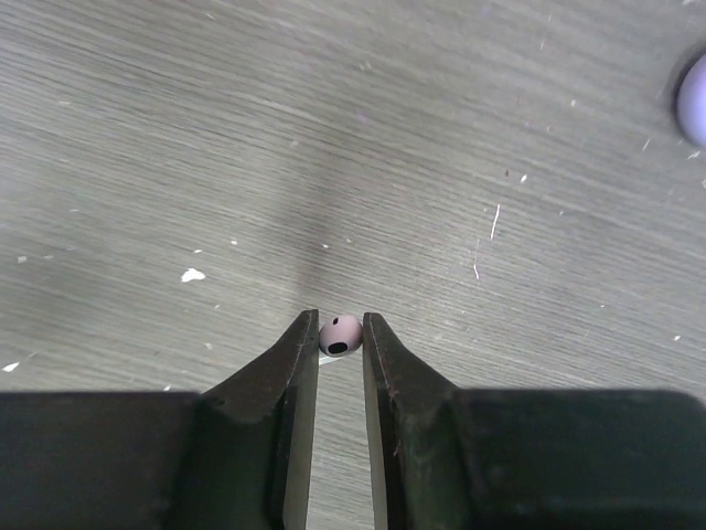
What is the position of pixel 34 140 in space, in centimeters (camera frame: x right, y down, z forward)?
(-14.6, -6.0, 20.0)

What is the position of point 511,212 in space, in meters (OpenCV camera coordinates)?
(0.082, -0.029, 0.216)

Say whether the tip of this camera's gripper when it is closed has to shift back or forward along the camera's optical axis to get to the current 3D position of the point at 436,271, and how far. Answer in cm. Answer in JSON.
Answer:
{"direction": "forward", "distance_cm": 7.0}

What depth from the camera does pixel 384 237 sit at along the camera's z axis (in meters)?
0.216

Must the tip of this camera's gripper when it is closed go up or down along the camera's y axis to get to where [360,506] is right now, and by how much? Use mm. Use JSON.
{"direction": "down", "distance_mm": 116}

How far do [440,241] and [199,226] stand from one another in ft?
0.391

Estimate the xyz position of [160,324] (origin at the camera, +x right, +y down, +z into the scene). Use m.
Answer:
(-0.095, 0.027, 0.219)

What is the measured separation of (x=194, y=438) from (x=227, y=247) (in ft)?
0.605

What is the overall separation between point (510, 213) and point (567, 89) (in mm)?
64

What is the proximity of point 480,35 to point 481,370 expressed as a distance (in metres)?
0.166

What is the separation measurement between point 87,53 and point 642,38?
257 mm

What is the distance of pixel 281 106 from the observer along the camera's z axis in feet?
0.662

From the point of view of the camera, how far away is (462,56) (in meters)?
0.201

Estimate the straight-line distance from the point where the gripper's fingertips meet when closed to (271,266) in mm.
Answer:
78

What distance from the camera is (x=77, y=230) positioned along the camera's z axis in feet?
0.685

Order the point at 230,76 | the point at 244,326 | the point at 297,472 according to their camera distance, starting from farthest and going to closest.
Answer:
the point at 244,326, the point at 230,76, the point at 297,472

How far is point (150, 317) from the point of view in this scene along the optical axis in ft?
0.717

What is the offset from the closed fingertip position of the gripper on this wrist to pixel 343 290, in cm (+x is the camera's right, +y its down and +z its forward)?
(0.0, -0.7, 7.1)

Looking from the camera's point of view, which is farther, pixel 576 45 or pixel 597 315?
pixel 597 315

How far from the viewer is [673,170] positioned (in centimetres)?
21.5

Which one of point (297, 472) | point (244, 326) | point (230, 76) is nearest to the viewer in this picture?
point (297, 472)

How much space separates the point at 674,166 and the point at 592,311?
0.082m

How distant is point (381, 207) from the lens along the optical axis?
0.698 feet

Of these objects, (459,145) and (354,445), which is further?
(354,445)

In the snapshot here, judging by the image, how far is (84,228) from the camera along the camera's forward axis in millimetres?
209

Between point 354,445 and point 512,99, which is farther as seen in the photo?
point 354,445

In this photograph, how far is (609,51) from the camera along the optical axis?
203 millimetres
